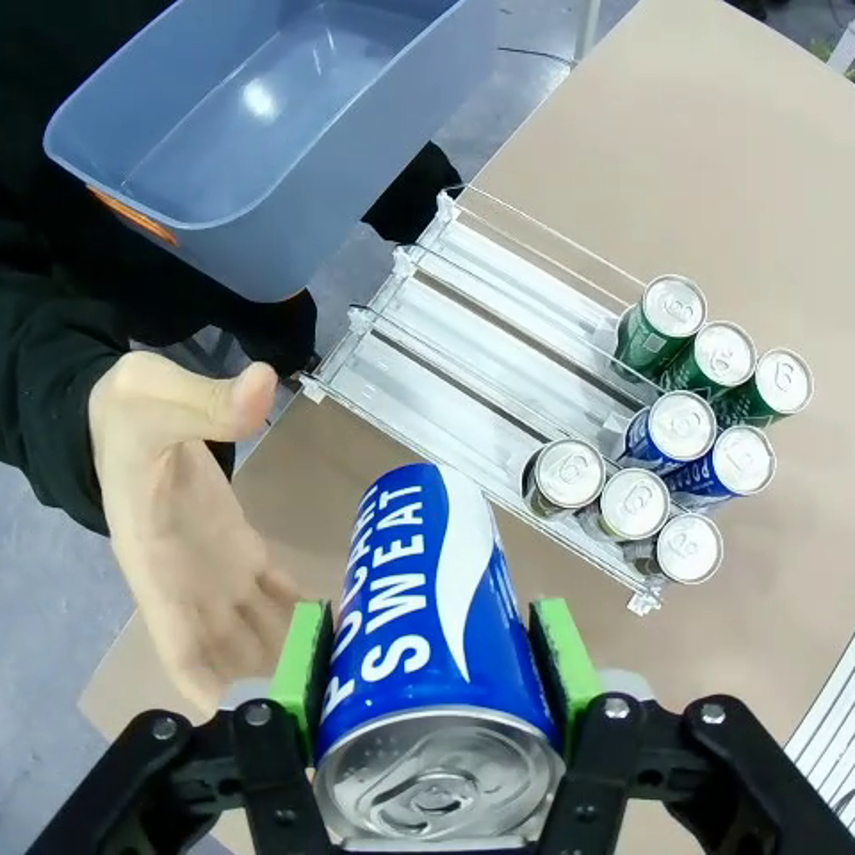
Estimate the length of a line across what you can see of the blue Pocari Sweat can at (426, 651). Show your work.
True span ≈ 4.1 cm
Opposite edges: (333, 649), (529, 654)
Span in pixels = √((529 - 333)² + (654 - 649)²) = 196 px
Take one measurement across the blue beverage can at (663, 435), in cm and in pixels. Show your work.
True span ≈ 4.9 cm
Opposite edges: (649, 407), (680, 467)
Span in pixels = √((680 - 649)² + (467 - 407)²) = 68 px
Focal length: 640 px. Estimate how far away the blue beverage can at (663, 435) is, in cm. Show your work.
Distance from the camera = focal length × true span / span in pixels = 640 × 4.9 / 68 = 46.1 cm
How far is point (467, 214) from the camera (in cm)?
63.9
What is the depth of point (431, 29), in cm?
32.9
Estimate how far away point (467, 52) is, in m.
0.380
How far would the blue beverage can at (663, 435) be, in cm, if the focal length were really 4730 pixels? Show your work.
Distance from the camera = focal length × true span / span in pixels = 4730 × 4.9 / 68 = 340.8 cm
